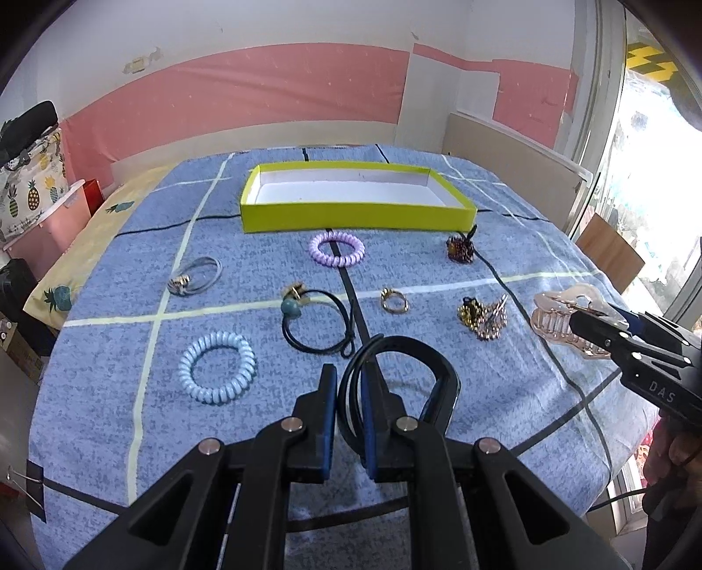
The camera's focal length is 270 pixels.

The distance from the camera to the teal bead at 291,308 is 0.191 meters.
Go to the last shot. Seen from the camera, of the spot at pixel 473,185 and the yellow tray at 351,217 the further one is the spot at pixel 473,185.
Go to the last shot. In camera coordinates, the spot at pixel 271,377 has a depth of 0.160 meters.
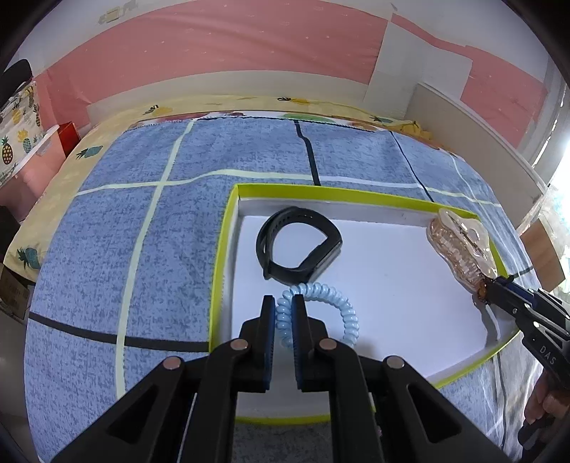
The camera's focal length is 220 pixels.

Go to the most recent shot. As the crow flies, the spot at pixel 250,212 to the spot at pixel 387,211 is 0.122 meters.
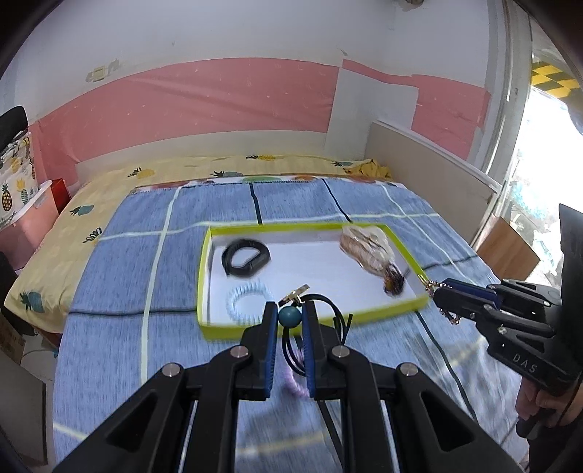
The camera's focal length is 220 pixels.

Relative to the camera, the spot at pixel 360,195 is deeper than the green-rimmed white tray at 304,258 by 0.170 meters.
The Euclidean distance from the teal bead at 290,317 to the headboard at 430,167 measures 1.137 meters.
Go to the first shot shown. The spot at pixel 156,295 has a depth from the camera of 0.199 meters.
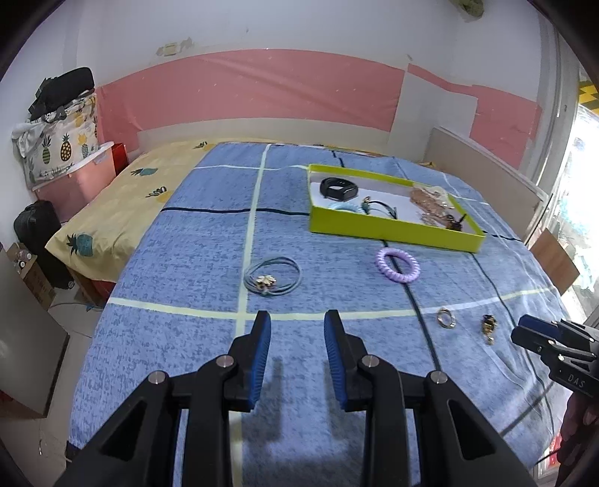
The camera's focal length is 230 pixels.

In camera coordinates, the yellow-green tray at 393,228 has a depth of 0.261 meters.
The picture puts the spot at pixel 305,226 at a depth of 0.277 meters.
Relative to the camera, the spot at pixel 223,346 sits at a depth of 0.158 meters.
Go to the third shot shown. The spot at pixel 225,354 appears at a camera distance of 0.075 meters.
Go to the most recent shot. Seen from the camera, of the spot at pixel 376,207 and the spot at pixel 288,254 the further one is the spot at pixel 376,207.
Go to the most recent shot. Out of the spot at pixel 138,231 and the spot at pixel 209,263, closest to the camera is the spot at pixel 209,263.
